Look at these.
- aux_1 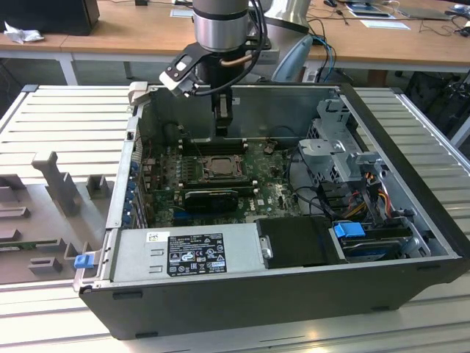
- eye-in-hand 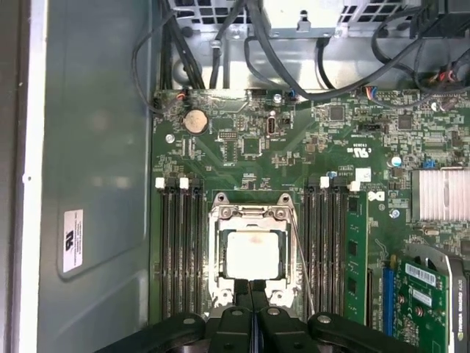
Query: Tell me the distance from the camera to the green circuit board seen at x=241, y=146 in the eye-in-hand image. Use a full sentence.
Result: The distance between the camera and the green circuit board seen at x=241, y=146 in the eye-in-hand image comes out to 10.1 in.
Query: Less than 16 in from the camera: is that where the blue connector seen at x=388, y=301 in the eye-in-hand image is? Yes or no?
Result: Yes.
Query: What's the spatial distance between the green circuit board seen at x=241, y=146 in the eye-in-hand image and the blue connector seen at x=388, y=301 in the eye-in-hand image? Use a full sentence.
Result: Between the green circuit board seen at x=241, y=146 in the eye-in-hand image and the blue connector seen at x=388, y=301 in the eye-in-hand image, the distance is 7.0 in.
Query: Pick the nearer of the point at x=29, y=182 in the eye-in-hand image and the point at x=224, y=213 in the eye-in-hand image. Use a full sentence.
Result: Checking the point at x=29, y=182 in the eye-in-hand image against the point at x=224, y=213 in the eye-in-hand image, the one with less depth is the point at x=29, y=182 in the eye-in-hand image.
